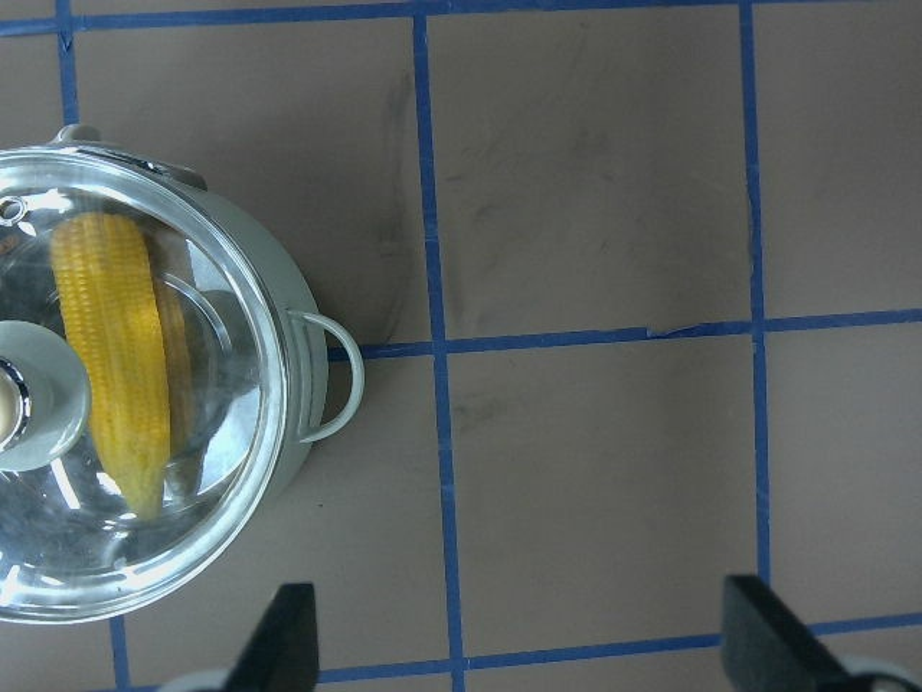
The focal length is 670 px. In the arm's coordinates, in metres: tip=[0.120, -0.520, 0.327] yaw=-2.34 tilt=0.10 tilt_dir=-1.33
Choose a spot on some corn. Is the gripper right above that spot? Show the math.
Corn: at (101, 263)
Going straight down, the gripper lands at: (459, 422)
Error right in the picture ~ -0.203 m
Error up in the picture ~ 0.107 m
Picture right, in the arm's axes = (cos(yaw), sin(yaw)) = (cos(-2.34), sin(-2.34)) = (-0.696, -0.718)
Picture up, in the arm's axes = (-sin(yaw), cos(yaw)) = (0.718, -0.696)
Move = error right * picture right + error up * picture up = -0.203 * (-0.696, -0.718) + 0.107 * (0.718, -0.696) = (0.218, 0.071) m
New position = tip + move = (0.120, -0.520) + (0.218, 0.071) = (0.338, -0.449) m
Distance to move = sqrt(0.218**2 + 0.071**2) = 0.229 m
Lined up (within 0.02 m)? 0.229 >= 0.02, so no
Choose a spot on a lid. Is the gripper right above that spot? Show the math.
Lid: at (141, 366)
Going straight down, the gripper lands at: (459, 422)
Error right in the picture ~ -0.185 m
Error up in the picture ~ 0.049 m
Picture right, in the arm's axes = (cos(yaw), sin(yaw)) = (cos(-2.34), sin(-2.34)) = (-0.696, -0.718)
Picture up, in the arm's axes = (-sin(yaw), cos(yaw)) = (0.718, -0.696)
Move = error right * picture right + error up * picture up = -0.185 * (-0.696, -0.718) + 0.049 * (0.718, -0.696) = (0.164, 0.099) m
New position = tip + move = (0.120, -0.520) + (0.164, 0.099) = (0.284, -0.421) m
Distance to move = sqrt(0.164**2 + 0.099**2) = 0.192 m
Lined up (within 0.02 m)? 0.192 >= 0.02, so no
